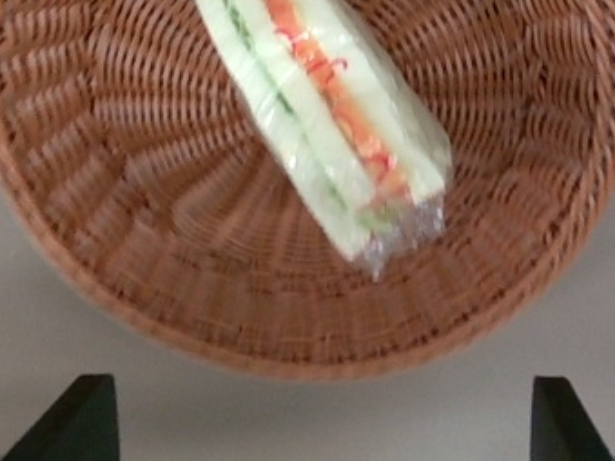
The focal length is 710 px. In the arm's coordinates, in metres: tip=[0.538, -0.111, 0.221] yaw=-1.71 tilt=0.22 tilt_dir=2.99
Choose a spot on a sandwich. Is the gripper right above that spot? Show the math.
Sandwich: pixel (320, 89)
Going straight down, the gripper lands at: (347, 207)
Error right in the picture ~ -0.011 m
Error up in the picture ~ 0.035 m
Picture right, in the arm's axes = (cos(yaw), sin(yaw)) = (cos(-1.71), sin(-1.71)) = (-0.139, -0.990)
Picture up, in the arm's axes = (-sin(yaw), cos(yaw)) = (0.990, -0.139)
Move = error right * picture right + error up * picture up = -0.011 * (-0.139, -0.990) + 0.035 * (0.990, -0.139) = (0.036, 0.006) m
Target = tip + move = (0.538, -0.111) + (0.036, 0.006) = (0.574, -0.105) m
Length of the move = sqrt(0.036**2 + 0.006**2) = 0.036 m
Lined up (within 0.02 m)? 0.036 >= 0.02, so no
